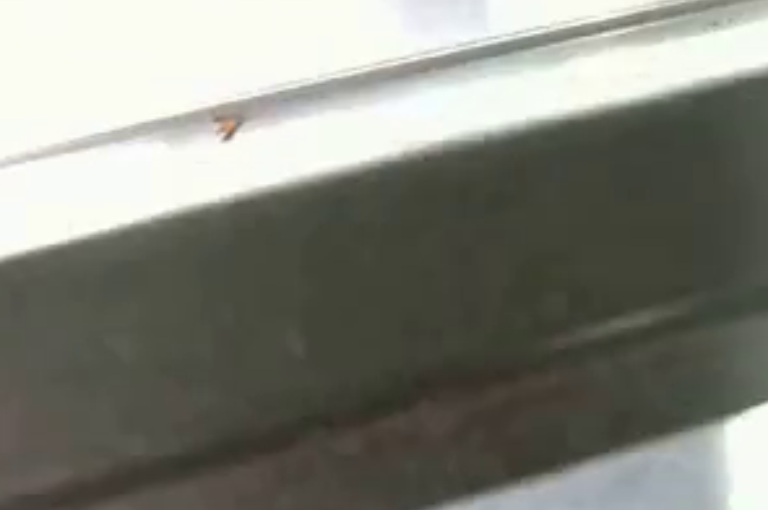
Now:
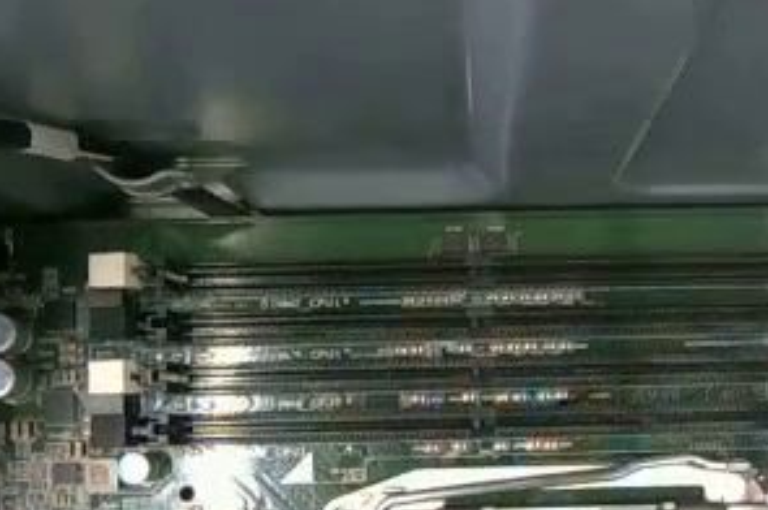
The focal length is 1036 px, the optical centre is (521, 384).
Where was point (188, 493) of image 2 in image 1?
out of view
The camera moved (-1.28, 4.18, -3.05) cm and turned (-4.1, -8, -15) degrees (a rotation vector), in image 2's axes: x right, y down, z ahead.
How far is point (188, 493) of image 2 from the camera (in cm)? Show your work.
Same point in image 1: out of view, so can't triangulate
Depth ≈ 21.2 cm
